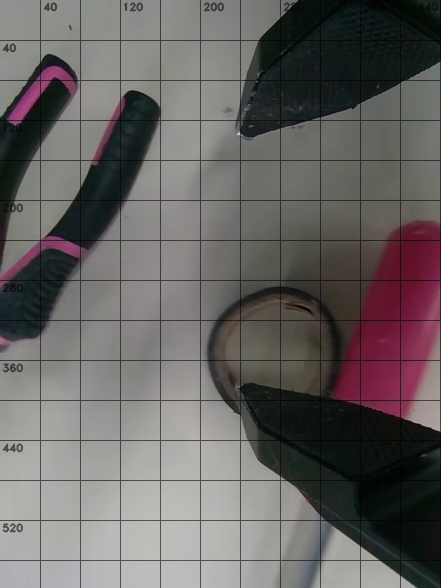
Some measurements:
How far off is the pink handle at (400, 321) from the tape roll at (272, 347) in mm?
~38 mm
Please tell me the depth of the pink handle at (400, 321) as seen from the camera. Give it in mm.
Its depth is about 93 mm.
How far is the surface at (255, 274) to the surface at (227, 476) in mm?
Close to 65 mm.
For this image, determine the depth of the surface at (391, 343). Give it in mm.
I'd estimate 93 mm.
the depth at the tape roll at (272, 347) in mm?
Approximately 113 mm.
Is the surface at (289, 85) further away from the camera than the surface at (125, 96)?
no
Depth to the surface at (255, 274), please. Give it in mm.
I'd say 117 mm.
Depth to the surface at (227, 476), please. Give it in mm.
It's 114 mm away.
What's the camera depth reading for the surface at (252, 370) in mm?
Roughly 114 mm from the viewpoint.
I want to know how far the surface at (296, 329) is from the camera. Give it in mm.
112 mm or so.
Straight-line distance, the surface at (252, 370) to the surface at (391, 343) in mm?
~42 mm
